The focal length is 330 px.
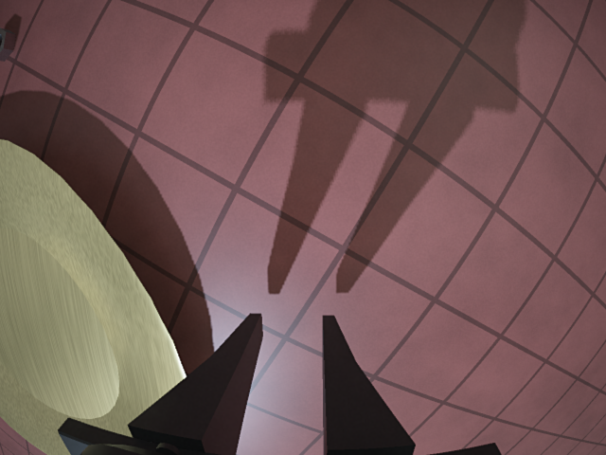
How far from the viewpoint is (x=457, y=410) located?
157 mm

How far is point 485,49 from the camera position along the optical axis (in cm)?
11.0

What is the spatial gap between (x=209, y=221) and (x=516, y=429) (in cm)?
23.6

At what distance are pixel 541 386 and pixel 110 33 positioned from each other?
30.5 centimetres

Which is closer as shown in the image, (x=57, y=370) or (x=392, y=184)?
(x=392, y=184)

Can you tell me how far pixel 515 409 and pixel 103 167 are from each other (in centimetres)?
26.8

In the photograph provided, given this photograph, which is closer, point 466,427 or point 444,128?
point 444,128

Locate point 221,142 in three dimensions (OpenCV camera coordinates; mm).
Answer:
(-32, -33, 123)

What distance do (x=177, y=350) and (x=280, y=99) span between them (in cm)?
12.6

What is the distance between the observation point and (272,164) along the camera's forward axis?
0.410 ft

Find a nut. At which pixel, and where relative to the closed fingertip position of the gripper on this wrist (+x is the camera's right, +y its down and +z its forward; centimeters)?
(6, 45), offset (-15.3, -13.4, -2.5)

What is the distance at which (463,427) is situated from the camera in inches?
6.33

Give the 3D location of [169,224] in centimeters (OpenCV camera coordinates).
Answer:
(-5.7, -0.1, 13.2)

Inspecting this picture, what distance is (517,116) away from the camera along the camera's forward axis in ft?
0.381

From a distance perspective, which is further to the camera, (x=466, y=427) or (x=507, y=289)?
(x=466, y=427)

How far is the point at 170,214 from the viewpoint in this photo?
0.131m

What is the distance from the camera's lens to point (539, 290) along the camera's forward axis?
136mm

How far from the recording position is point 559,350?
0.147 metres

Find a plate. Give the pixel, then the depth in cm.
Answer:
(39, 298), 14.1 cm
